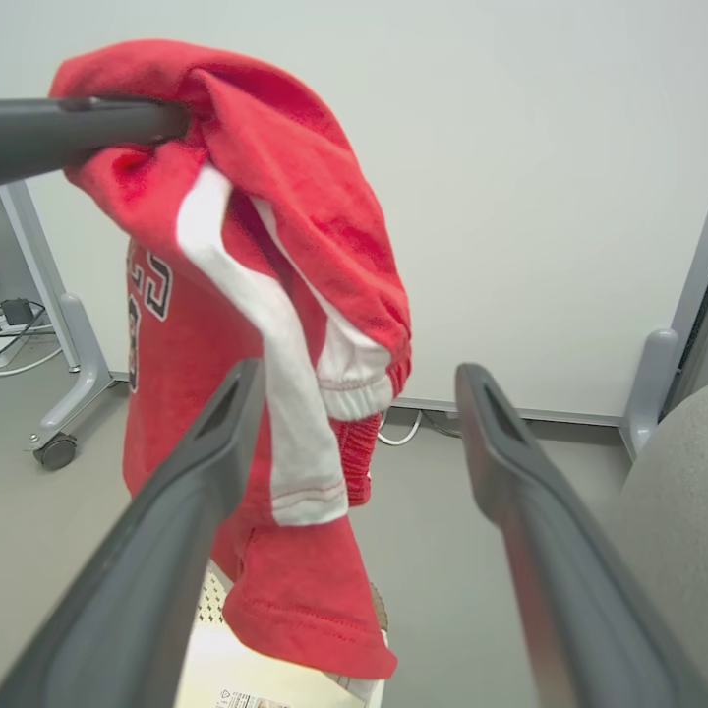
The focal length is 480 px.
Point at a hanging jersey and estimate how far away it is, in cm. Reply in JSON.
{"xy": [288, 245], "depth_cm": 11.9}
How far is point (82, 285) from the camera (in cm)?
82.1
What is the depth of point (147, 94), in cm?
11.8
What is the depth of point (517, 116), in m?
0.552
